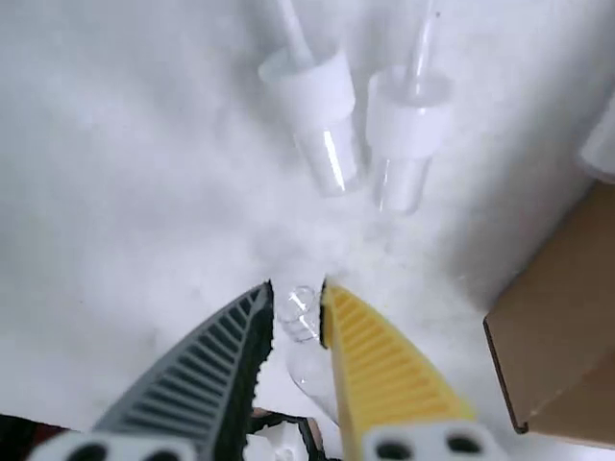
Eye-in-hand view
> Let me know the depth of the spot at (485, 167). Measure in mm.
144 millimetres
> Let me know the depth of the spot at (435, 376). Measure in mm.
94 millimetres
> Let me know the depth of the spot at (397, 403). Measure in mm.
88 millimetres
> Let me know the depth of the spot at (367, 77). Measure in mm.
125 millimetres
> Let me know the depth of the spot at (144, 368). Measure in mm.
234 millimetres
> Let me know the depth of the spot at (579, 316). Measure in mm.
140 millimetres
